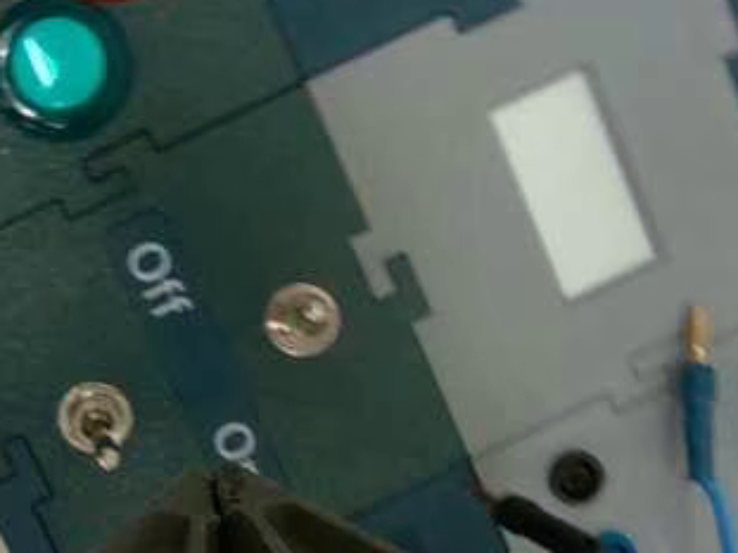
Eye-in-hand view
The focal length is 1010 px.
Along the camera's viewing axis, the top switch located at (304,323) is 237 millimeters out.
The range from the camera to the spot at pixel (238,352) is 234 millimeters.
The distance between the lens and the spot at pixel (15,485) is 223 millimeters.
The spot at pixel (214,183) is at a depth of 230 millimeters.
